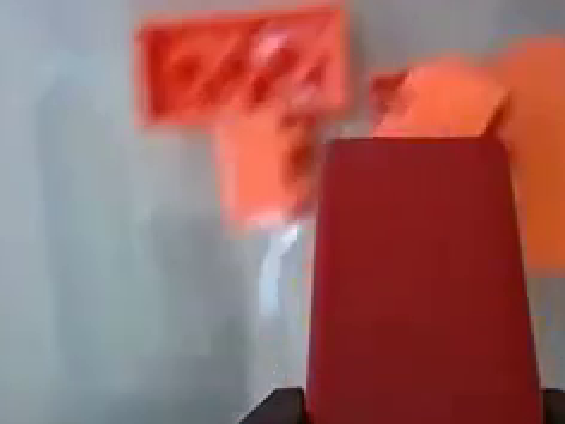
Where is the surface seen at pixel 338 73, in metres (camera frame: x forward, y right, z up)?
(0.231, 0.017, 0.040)

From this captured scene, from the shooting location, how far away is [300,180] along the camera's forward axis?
0.230 m

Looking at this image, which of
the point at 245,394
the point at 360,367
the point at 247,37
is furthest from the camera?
the point at 245,394

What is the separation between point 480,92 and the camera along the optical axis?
0.192 metres

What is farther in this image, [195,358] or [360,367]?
[195,358]

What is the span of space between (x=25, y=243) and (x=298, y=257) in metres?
0.097

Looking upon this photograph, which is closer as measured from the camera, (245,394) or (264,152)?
(264,152)

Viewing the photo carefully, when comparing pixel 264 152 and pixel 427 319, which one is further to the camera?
pixel 264 152

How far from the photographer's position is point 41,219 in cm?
27.9

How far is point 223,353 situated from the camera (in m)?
0.269

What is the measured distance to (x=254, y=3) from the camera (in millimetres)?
262

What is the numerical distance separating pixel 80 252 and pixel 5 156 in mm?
42

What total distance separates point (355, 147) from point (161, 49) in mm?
137

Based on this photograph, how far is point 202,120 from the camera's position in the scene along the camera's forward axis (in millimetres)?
237

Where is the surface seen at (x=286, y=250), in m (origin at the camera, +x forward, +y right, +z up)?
(0.264, 0.002, -0.013)

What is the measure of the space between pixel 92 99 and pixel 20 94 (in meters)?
0.026

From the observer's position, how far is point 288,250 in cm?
26.4

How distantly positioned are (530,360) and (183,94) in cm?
16.6

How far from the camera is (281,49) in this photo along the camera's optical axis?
23.4 cm

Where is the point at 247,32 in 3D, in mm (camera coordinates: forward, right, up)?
(236, -10, 52)

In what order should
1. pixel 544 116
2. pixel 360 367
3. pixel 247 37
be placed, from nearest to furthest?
1. pixel 360 367
2. pixel 544 116
3. pixel 247 37

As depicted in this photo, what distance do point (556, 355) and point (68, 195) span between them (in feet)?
0.576

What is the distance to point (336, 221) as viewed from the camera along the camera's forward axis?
11.1 cm
